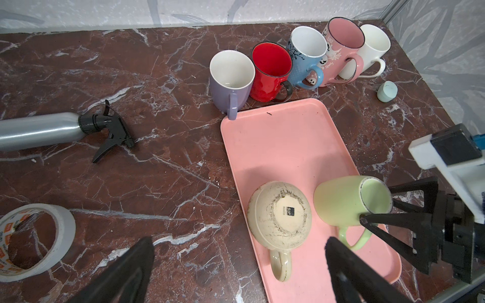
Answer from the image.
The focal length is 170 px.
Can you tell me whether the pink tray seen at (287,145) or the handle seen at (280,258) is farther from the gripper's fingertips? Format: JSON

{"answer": "pink tray"}

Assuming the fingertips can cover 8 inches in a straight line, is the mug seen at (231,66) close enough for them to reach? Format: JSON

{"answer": false}

